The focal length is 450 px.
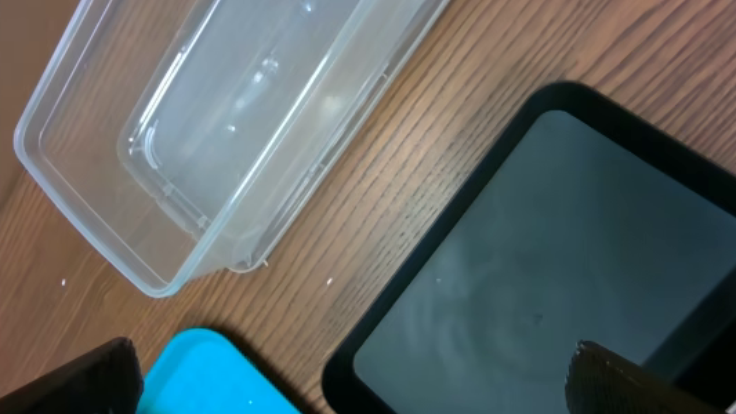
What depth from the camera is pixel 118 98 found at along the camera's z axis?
16.66 inches

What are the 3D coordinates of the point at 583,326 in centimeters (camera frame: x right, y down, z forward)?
(14.2, 7.9, 30.0)

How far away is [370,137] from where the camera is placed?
1.135 feet

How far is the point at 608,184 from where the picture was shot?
29.4 centimetres

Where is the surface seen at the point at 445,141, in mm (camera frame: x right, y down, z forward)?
(56, -48, 329)

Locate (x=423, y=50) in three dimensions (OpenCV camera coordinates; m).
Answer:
(0.041, -0.117, 0.333)

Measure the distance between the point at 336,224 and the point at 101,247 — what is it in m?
0.17

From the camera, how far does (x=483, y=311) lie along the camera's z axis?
0.32m

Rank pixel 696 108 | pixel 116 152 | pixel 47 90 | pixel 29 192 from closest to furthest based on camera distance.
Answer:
1. pixel 696 108
2. pixel 47 90
3. pixel 116 152
4. pixel 29 192

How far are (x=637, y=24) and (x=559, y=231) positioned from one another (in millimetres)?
142

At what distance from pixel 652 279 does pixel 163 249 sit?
1.270 ft

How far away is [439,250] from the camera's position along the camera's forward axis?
1.073ft

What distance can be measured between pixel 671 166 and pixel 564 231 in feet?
0.24

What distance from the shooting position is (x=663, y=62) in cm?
28.7

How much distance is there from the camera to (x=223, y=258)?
0.32 m

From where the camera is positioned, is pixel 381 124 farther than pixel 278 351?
No

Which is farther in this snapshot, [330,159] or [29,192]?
[29,192]

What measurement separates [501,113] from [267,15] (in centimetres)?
20.9

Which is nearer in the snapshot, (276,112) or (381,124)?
(381,124)

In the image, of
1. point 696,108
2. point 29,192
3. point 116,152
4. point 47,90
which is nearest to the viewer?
point 696,108

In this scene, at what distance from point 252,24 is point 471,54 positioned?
0.19m

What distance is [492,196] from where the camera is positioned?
0.32m

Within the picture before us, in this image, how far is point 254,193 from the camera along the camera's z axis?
0.29m
